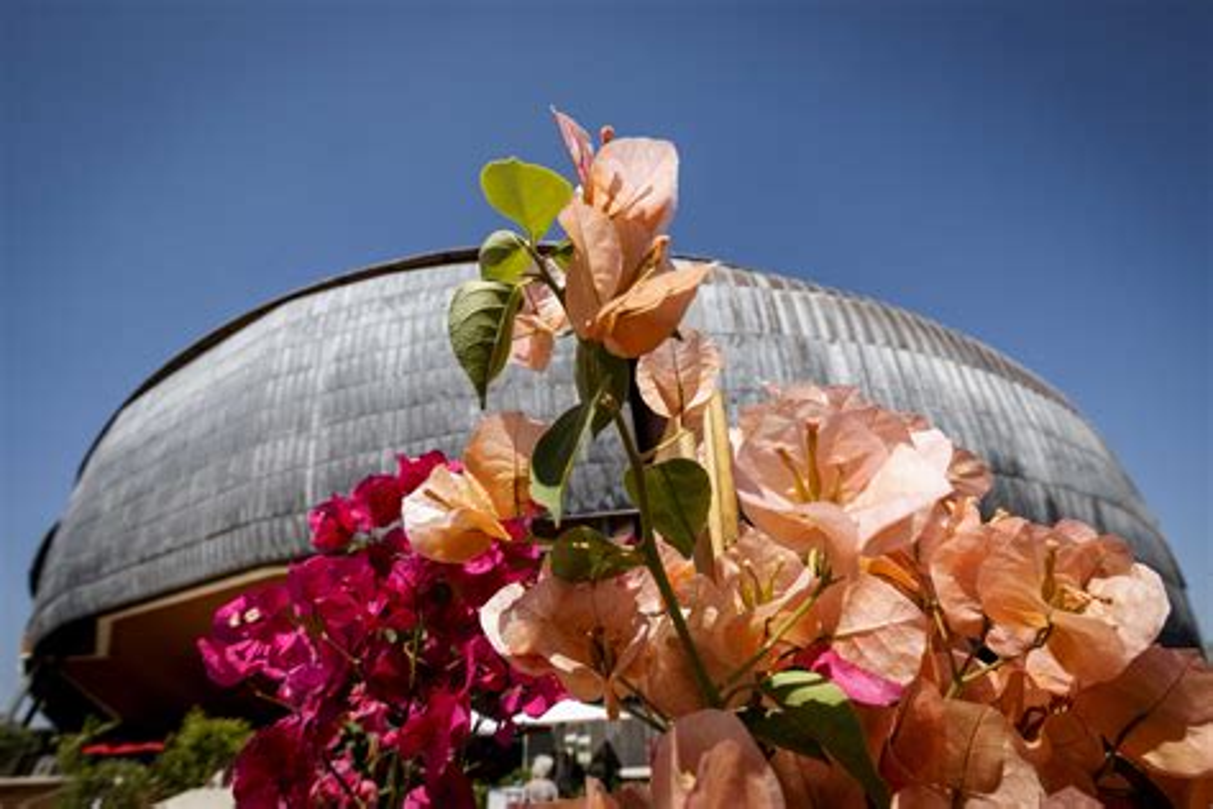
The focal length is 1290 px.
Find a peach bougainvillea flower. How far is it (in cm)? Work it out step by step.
Location: (625, 244)
Opposite edges: (615, 142), (633, 357)
Size in pixels = √((633 - 615)² + (357 - 142)²) = 216 px
Physical size ≈ 6.0 cm
Distance from the camera = focal length × physical size / size in pixels = 1290 × 6.0 / 216 = 35.8 cm
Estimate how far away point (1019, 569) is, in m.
0.368
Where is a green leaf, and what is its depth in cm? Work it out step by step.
Location: (482, 328)
Opposite edges: (482, 408), (487, 282)
Size in pixels = √((487 - 482)² + (408 - 282)²) = 126 px
Physical size ≈ 3.7 cm
Distance from the camera = focal length × physical size / size in pixels = 1290 × 3.7 / 126 = 37.9 cm
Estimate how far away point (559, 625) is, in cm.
37.3
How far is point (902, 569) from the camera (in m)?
0.417
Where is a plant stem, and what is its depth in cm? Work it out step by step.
Location: (658, 567)
Opposite edges: (615, 413), (710, 705)
Size in pixels = √((710 - 615)² + (705 - 413)²) = 307 px
Physical size ≈ 8.6 cm
Distance from the camera = focal length × physical size / size in pixels = 1290 × 8.6 / 307 = 36.1 cm
